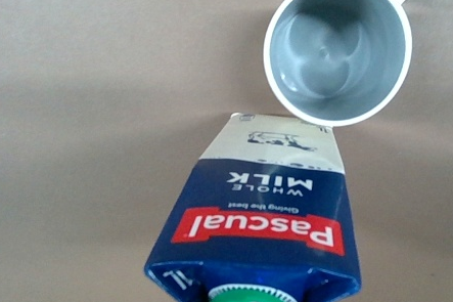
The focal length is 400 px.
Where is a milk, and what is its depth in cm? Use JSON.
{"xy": [261, 220], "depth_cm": 13.2}
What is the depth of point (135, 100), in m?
0.326
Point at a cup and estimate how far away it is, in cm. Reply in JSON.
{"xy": [336, 52], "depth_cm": 30.5}
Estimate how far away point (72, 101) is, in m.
0.328
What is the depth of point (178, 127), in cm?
33.1
